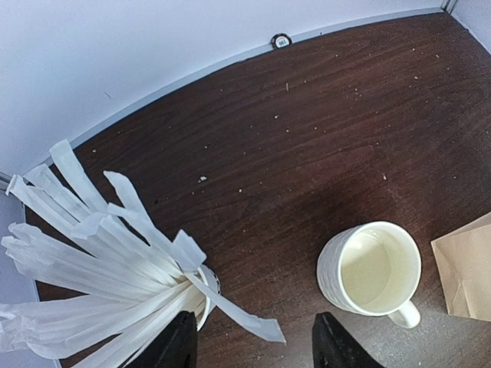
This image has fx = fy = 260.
how far is the brown paper bag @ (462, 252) away from the gripper tips
Answer in centimeters. Don't use digits. -> Twenty-eight centimetres.
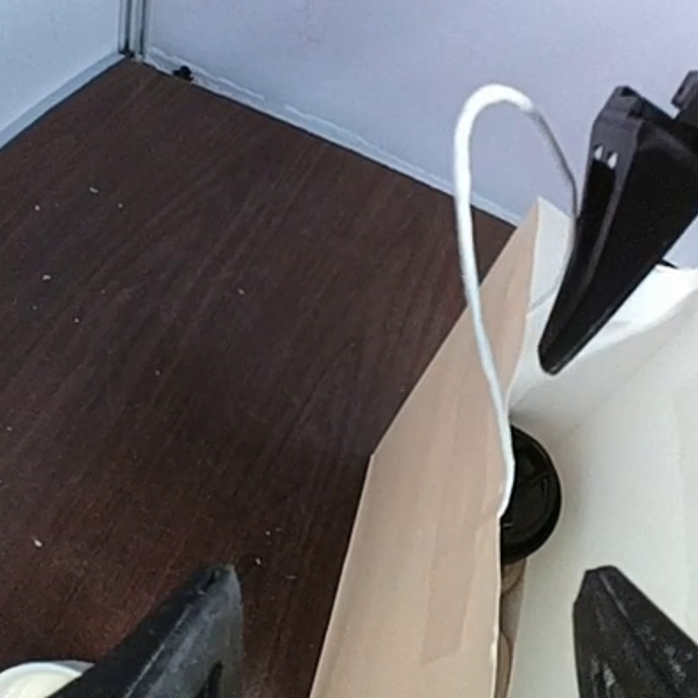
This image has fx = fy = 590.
how far is the brown paper bag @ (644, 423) away from the gripper tips
Answer in centimeters. Don't use digits. -> Twenty-three centimetres.
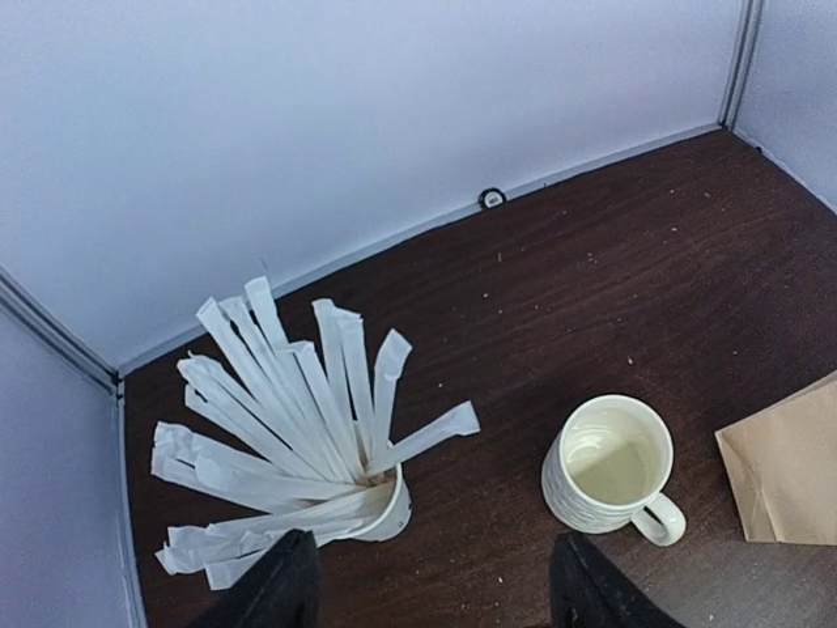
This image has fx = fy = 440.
how far is the brown paper bag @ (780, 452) away from the gripper tips
Answer in centimeters. Don't use digits. -> Thirty-two centimetres.
